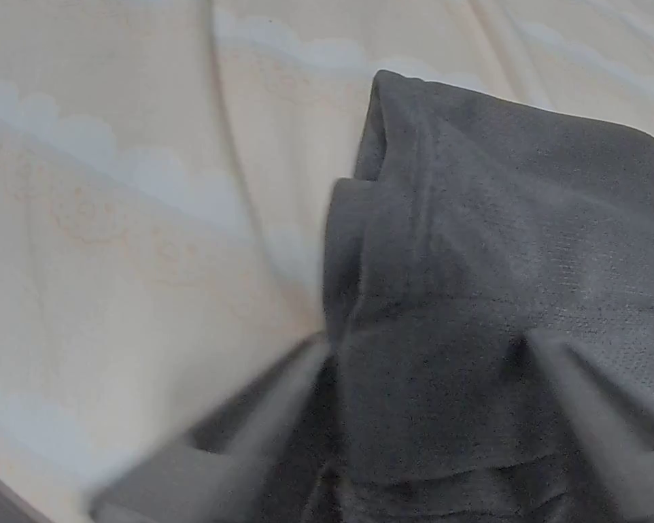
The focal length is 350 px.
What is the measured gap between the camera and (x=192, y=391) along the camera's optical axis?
3.59 inches

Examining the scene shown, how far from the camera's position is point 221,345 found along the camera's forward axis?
9.5 centimetres

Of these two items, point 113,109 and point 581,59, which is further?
point 581,59

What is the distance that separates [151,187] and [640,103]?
0.744 ft

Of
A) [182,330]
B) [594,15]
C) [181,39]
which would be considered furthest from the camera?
[594,15]

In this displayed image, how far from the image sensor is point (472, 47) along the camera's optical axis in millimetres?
125

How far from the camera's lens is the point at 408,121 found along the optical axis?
0.117 meters

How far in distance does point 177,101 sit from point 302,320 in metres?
0.080

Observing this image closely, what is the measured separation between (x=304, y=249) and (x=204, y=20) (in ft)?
0.328

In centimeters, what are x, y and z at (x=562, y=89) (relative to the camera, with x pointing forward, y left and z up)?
(12.4, -10.6, 7.6)

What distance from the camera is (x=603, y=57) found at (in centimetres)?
13.3

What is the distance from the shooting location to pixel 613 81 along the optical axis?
129mm

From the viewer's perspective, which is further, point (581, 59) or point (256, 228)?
point (581, 59)

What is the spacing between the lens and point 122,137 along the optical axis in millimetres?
106

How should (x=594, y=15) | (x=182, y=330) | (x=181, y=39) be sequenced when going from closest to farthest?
(x=182, y=330)
(x=181, y=39)
(x=594, y=15)

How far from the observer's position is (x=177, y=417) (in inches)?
3.52

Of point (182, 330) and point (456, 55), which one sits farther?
point (456, 55)

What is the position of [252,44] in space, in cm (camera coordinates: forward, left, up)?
(11.9, 3.2, 7.8)

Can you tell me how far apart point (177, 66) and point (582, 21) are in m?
0.222

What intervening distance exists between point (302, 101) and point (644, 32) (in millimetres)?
253

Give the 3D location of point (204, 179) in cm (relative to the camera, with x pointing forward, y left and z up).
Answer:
(10.5, 3.7, 2.3)

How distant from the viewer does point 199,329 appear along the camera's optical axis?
0.312 ft
